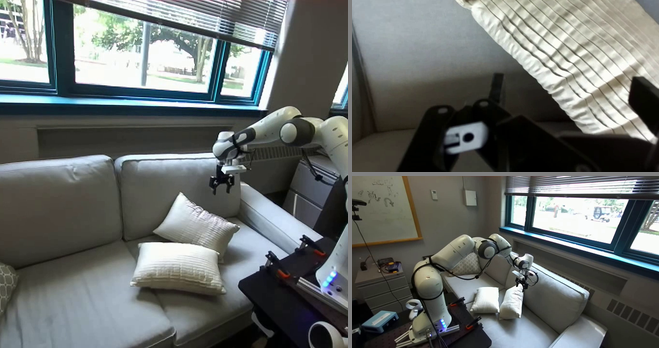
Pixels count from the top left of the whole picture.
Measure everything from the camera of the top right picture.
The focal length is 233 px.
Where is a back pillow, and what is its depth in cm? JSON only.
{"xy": [562, 30], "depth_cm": 31.4}
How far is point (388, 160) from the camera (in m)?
0.383
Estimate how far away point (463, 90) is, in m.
0.494
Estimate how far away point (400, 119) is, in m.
0.485
